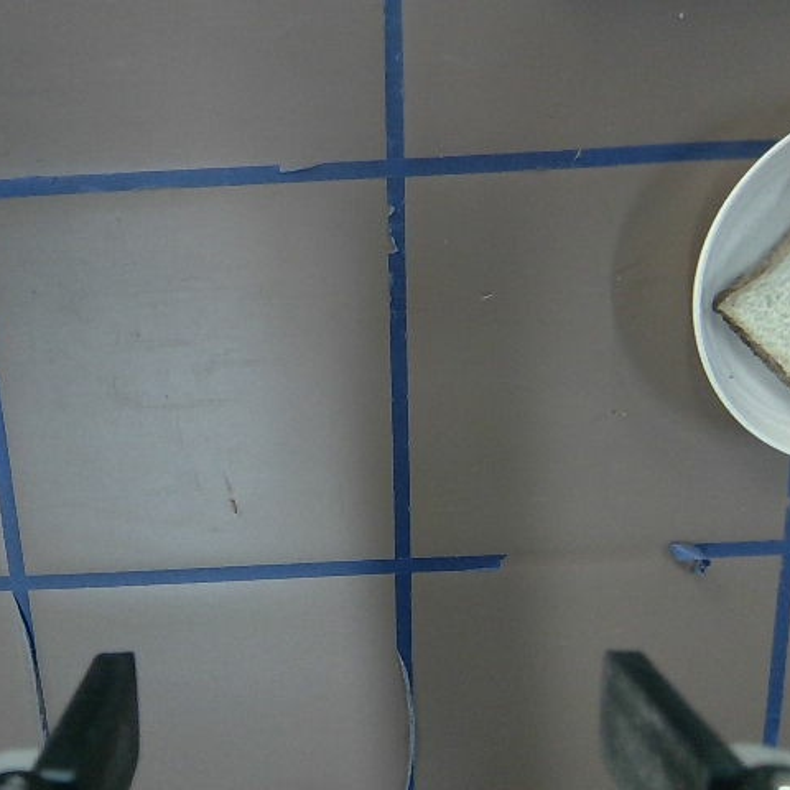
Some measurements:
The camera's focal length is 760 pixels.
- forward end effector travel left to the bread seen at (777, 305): 11 inches
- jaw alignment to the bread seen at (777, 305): 10 inches to the right, then 3 inches up
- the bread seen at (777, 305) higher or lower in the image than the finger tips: higher
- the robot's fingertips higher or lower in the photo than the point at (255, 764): higher
